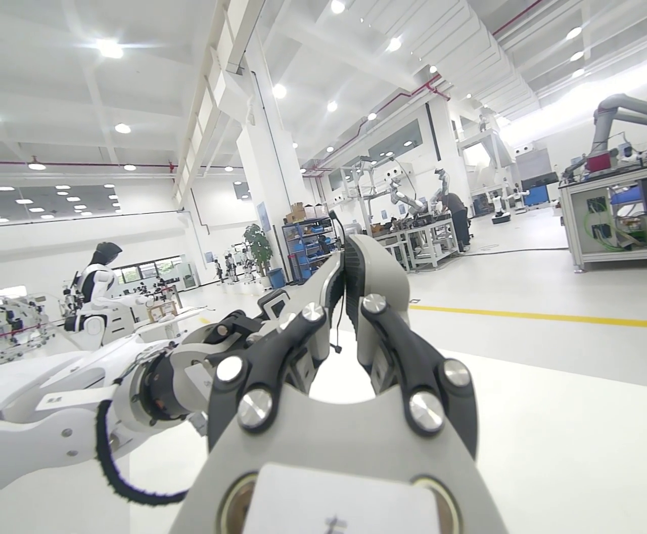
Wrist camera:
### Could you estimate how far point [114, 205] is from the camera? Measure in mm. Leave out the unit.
6423

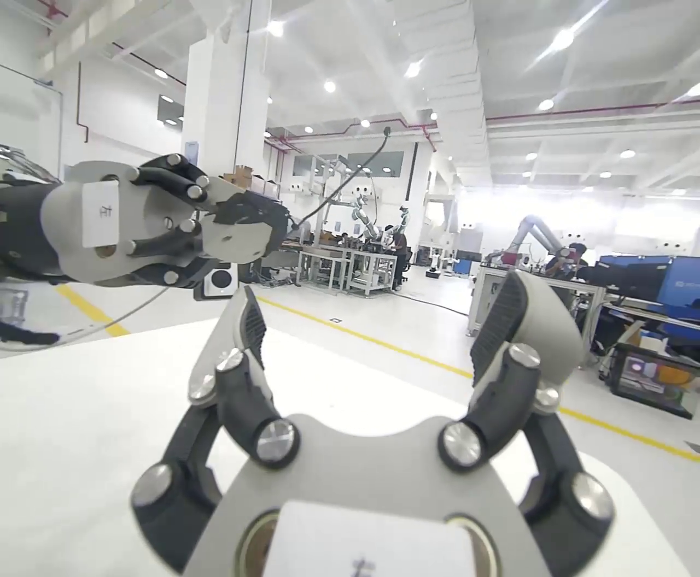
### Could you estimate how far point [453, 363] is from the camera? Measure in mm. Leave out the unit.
2278

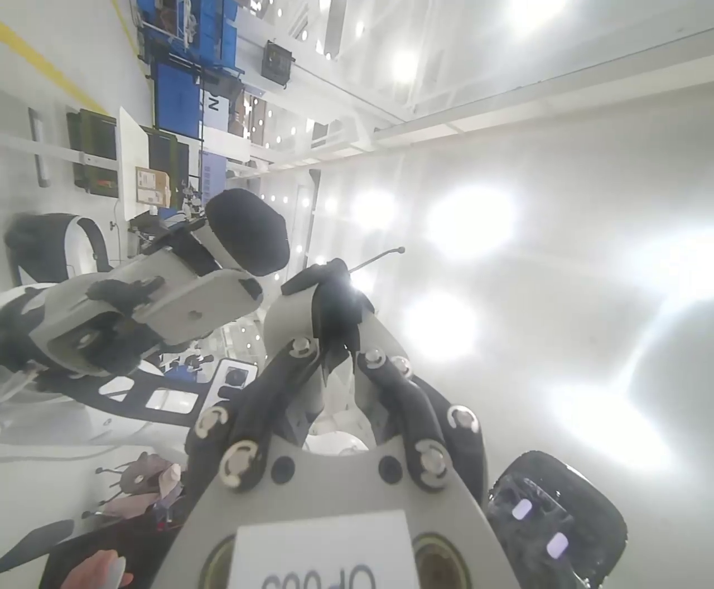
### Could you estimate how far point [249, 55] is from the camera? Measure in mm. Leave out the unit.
4754

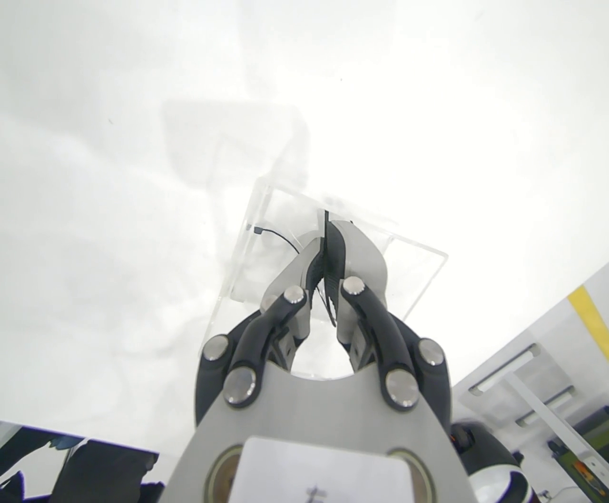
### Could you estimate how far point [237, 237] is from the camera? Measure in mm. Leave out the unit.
126

